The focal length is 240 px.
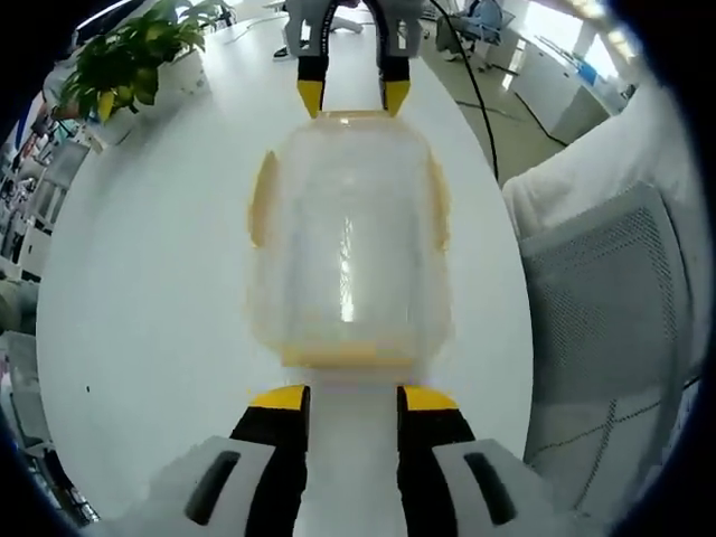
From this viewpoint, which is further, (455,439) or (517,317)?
(517,317)

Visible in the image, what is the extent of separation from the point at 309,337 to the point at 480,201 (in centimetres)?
21.2

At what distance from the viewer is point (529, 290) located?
20.0cm

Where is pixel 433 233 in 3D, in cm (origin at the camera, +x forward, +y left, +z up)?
(20.4, -7.0, 3.9)

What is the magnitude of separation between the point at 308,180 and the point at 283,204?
0.04m

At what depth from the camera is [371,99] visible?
264mm

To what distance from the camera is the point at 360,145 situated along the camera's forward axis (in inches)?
9.17

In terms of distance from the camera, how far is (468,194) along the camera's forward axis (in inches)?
8.57

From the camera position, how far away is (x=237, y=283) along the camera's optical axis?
0.628 feet

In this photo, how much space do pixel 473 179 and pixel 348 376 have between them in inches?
9.25

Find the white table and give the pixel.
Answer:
[147, 303]

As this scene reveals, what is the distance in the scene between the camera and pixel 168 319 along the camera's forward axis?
181mm

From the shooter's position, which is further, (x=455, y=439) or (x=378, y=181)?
(x=378, y=181)

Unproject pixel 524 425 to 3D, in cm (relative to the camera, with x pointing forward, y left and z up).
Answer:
(15.4, -16.6, -14.7)

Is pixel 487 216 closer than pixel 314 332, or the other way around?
pixel 314 332

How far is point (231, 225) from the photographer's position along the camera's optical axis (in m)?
0.21

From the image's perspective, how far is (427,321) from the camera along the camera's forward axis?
183 millimetres

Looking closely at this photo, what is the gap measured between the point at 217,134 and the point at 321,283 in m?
0.28
